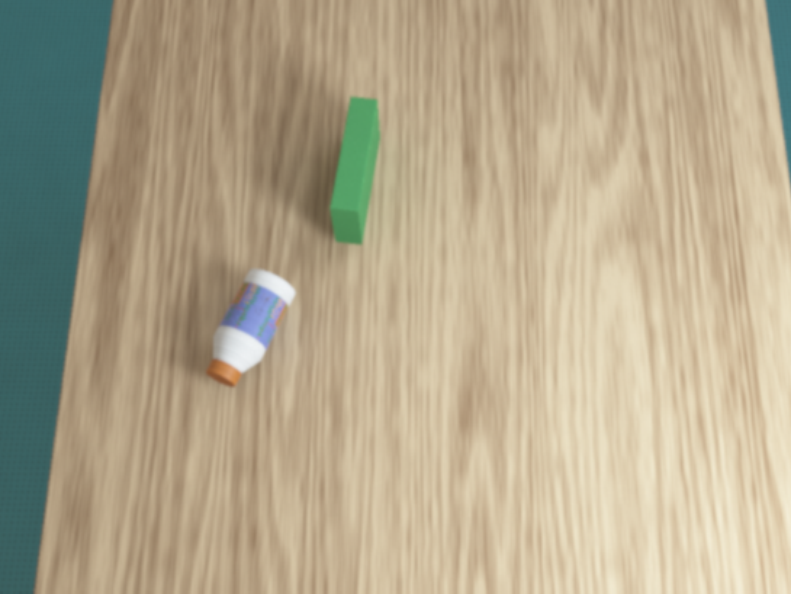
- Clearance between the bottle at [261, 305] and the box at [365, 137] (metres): 0.072 m
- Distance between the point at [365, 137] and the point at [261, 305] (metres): 0.189 m
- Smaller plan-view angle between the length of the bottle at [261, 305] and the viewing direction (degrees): 28 degrees
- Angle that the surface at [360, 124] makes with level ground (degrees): 0 degrees
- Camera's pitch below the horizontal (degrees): 68 degrees
